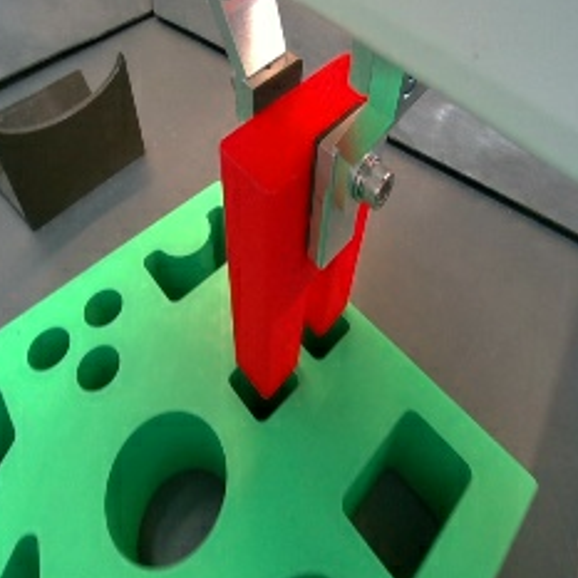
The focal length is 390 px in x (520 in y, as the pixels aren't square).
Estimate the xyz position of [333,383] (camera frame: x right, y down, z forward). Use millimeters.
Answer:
(22, 35, 195)

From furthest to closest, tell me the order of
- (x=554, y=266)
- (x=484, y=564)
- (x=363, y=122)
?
(x=554, y=266) → (x=484, y=564) → (x=363, y=122)

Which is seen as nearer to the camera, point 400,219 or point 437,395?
point 437,395

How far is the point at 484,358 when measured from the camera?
10.34 inches

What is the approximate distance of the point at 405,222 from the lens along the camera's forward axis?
333 millimetres

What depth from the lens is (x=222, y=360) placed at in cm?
20.0

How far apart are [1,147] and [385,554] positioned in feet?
1.098

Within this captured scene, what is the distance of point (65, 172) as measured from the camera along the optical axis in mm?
330

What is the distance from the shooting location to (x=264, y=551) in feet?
0.504

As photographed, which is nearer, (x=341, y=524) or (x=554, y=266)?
(x=341, y=524)

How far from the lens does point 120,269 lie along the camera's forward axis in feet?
0.764

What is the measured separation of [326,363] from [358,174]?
0.103 metres

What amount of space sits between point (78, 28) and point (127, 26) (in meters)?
0.072

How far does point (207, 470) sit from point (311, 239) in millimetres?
132

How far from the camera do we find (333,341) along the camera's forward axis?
229 millimetres

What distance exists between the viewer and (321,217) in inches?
4.95

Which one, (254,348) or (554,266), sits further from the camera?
(554,266)

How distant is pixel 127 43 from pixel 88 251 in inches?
12.63

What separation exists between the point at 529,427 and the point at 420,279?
0.102 meters

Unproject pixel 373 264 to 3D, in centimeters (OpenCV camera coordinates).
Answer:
(6.6, -1.5, 30.6)

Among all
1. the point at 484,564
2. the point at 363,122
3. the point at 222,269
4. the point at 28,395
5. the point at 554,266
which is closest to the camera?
the point at 363,122

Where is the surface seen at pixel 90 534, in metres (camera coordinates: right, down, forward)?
(-0.082, 0.076, 0.155)

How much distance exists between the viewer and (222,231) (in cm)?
27.6
